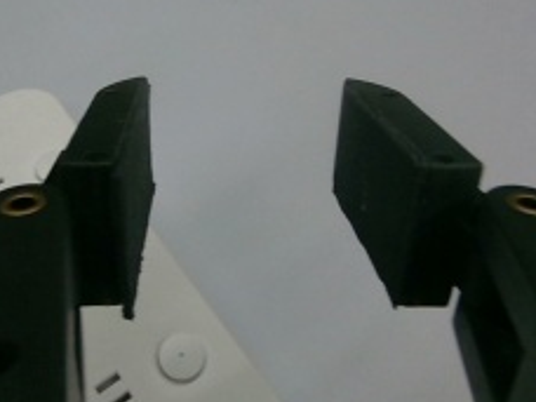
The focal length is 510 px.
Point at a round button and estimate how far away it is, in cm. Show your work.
Pixel: (182, 358)
Opposite edges: (157, 353), (206, 363)
Size in the image = √((206 − 157)² + (363 − 353)²) = 50 px
Real size ≈ 1.5 cm
Depth = focal length × real size ÷ size in the image = 510 × 1.5 ÷ 50 = 15.3 cm
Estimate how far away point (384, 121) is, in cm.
9.1
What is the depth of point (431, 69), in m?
0.287
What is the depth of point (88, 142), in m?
0.086
